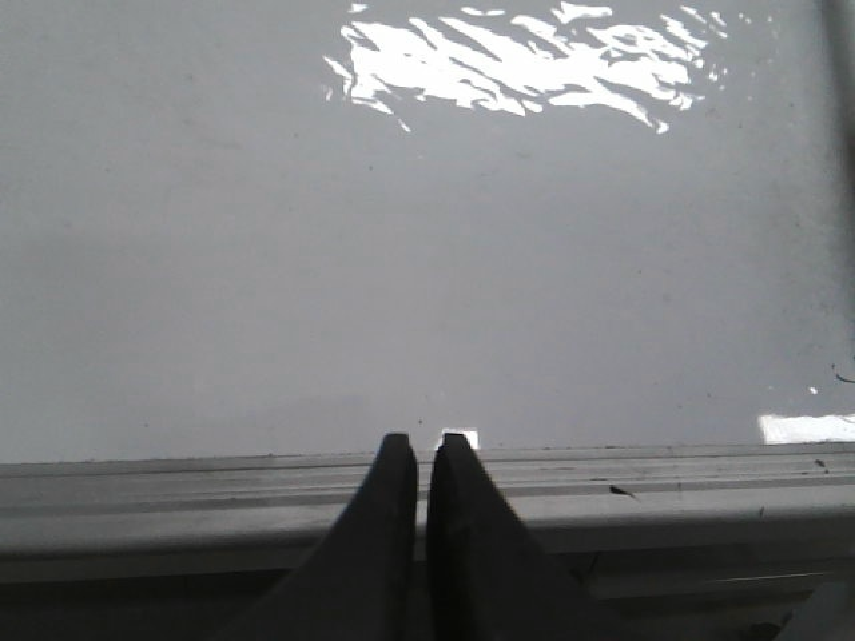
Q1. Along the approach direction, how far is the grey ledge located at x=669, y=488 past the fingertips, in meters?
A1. 0.059

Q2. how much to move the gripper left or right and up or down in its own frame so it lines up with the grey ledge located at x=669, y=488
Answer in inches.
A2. right by 2.8 and down by 1.8

